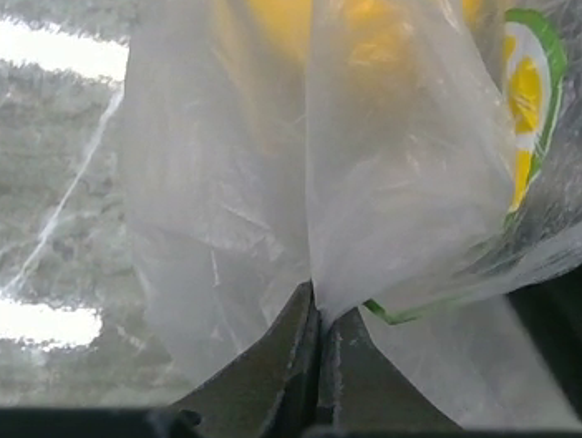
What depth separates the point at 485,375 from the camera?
0.274 meters

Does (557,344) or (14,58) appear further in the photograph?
(14,58)

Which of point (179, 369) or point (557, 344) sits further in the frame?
point (179, 369)

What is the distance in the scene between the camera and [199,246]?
0.805 ft

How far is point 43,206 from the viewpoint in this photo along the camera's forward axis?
9.71 inches

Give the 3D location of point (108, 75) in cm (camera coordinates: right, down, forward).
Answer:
(-6.7, -5.3, 24.7)

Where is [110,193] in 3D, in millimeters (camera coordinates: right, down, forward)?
(-67, -9, 249)

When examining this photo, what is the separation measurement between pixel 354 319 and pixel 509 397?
18.3cm

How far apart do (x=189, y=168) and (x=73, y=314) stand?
70 mm

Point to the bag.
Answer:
(390,155)

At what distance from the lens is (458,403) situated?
27.5cm

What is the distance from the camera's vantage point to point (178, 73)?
0.803ft

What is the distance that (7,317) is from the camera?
0.248 metres

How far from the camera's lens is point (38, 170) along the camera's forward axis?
0.246 metres

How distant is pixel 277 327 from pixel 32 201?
15.8 centimetres

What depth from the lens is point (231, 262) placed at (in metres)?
0.242

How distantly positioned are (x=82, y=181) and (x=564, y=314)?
0.575 feet

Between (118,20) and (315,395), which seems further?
(118,20)
